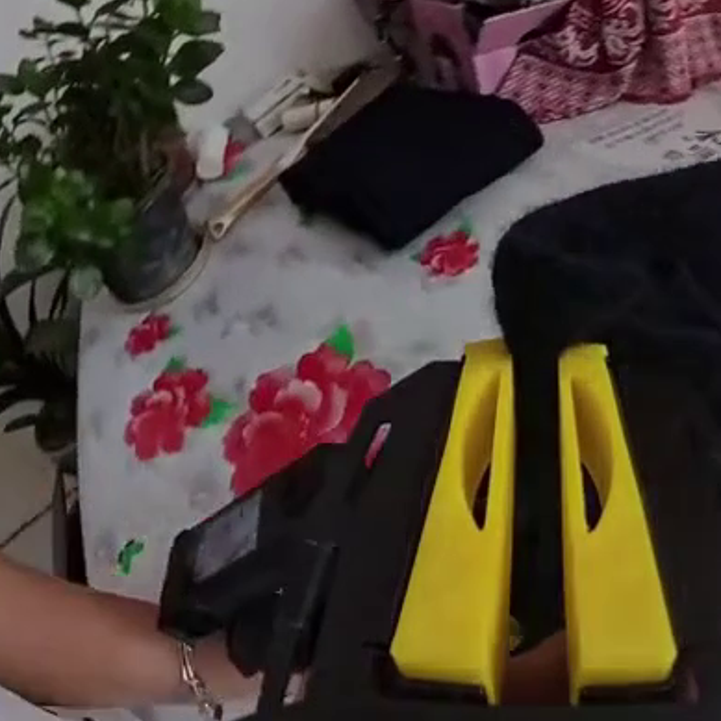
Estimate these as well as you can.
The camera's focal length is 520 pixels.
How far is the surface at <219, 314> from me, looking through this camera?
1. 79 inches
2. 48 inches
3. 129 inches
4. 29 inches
4
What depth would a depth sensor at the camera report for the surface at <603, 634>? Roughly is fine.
2 inches
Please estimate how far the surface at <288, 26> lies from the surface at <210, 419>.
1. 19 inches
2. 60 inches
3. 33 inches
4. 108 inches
3
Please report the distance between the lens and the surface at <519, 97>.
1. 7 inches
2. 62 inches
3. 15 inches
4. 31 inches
4
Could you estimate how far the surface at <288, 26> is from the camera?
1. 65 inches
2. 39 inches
2
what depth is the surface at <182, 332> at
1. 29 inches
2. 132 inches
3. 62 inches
1
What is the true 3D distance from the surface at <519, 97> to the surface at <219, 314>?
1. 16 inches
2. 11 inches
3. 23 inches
3
